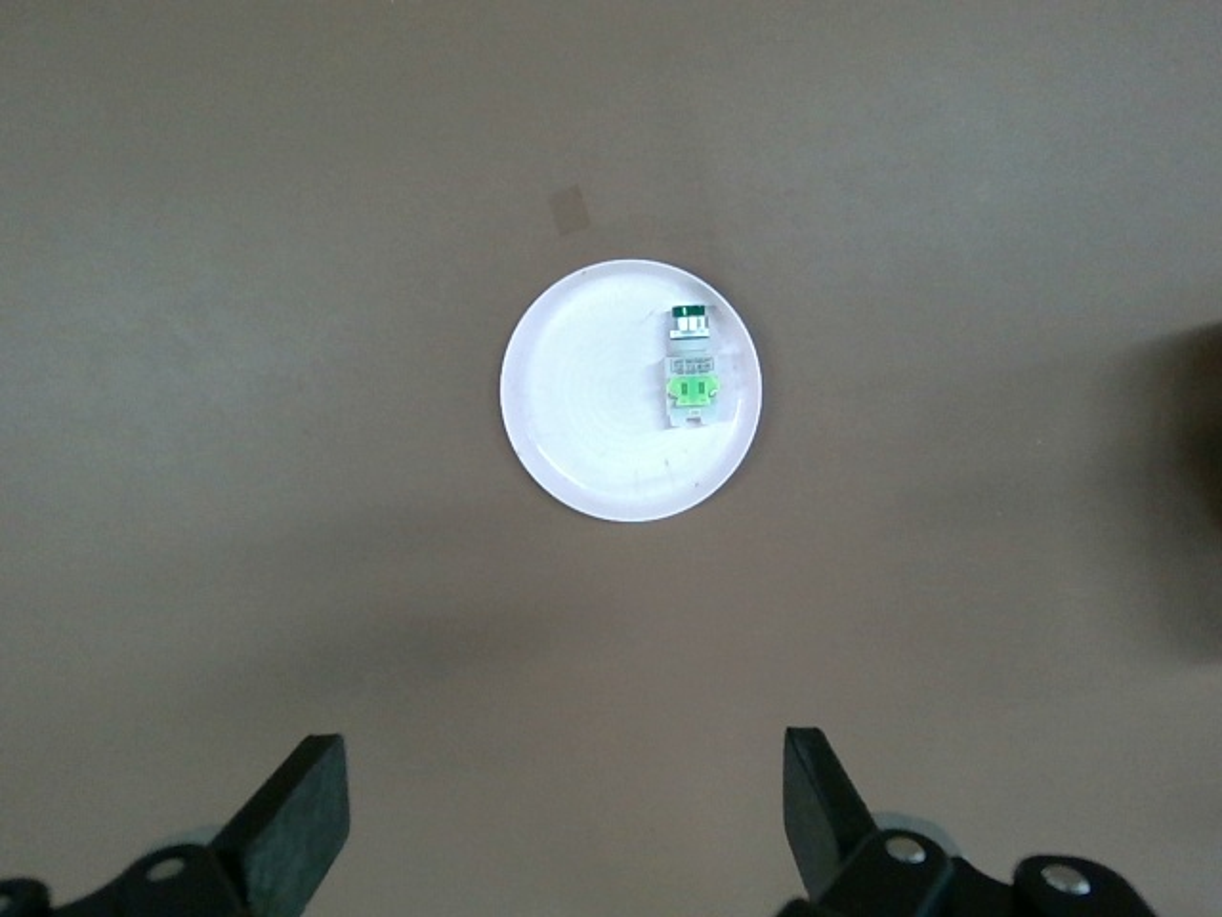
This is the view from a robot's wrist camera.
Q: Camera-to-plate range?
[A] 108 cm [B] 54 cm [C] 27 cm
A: B
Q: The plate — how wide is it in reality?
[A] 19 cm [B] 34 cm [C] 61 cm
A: A
